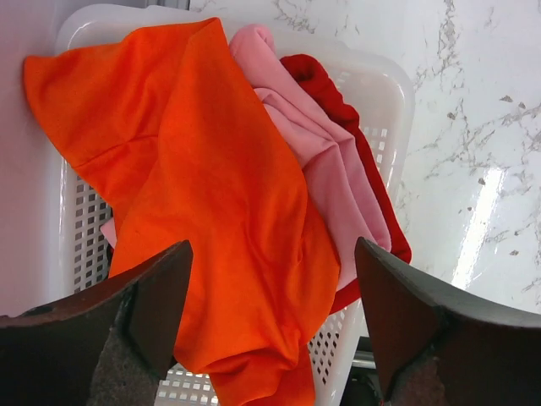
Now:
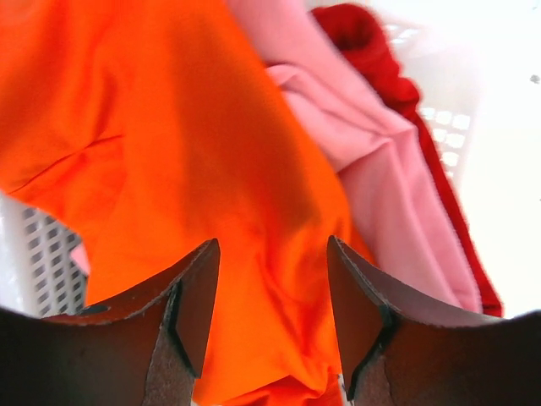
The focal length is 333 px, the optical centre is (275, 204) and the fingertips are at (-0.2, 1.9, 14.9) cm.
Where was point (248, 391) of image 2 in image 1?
[233, 354]
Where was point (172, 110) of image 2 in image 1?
[192, 116]
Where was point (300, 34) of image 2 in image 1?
[273, 70]
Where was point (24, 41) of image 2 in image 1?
[105, 70]
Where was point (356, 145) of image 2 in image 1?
[312, 146]
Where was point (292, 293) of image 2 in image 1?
[268, 257]
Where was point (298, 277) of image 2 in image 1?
[273, 242]
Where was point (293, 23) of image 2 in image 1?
[269, 64]
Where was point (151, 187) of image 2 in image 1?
[172, 168]
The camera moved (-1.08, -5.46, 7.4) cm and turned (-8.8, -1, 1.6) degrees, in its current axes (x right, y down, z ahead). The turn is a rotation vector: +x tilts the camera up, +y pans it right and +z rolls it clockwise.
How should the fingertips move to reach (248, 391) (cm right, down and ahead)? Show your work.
In image 1: (233, 354)
Lens distortion: small
Without the rotation = (233, 354) rotated by (8.8, 1, -1.6) degrees = (244, 297)
Disparity in y = 297 - 391 = -94 px
Pixels from centre = 297 - 204 = 93 px
Depth = (focal length * move down - pixels from centre * move ahead) / disparity = (333 * (-5.46) - 93 * 7.4) / (-94) = (-1818.18 - 688.2) / (-94) = -2506.38 / (-94) = 26.7 cm
Right of the camera: about -2.1 cm
Down from the camera: about 15.2 cm
Offset = (right, down, depth) - fingertips = (-2.1, 15.2, 26.7) - (-0.2, 1.9, 14.9) = (-1.9, 13.3, 11.8) cm
Between the fingers? no
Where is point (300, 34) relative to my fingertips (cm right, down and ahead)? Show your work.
In image 1: (273, 70)
Lens distortion: small
Without the rotation = (273, 70) rotated by (8.8, 1, -1.6) degrees = (274, 6)
Disparity in y = 6 - 34 = -28 px
Pixels from centre = 6 - 204 = -198 px
Depth = (focal length * move down - pixels from centre * move ahead) / disparity = (333 * (-5.46) - (-198) * 7.4) / (-28) = (-1818.18 - (-1465.2)) / (-28) = -352.98 / (-28) = 12.6 cm
Right of the camera = (x - centre x) * depth / focal length = (300 - 275) * 12.6 / 333 = 0.9 cm
Down from the camera = (y - centre y) * depth / focal length = (34 - 204) * 12.6 / 333 = -6.4 cm
Offset = (right, down, depth) - fingertips = (0.9, -6.4, 12.6) - (-0.2, 1.9, 14.9) = (1.1, -8.3, -2.3) cm
Between the fingers? no
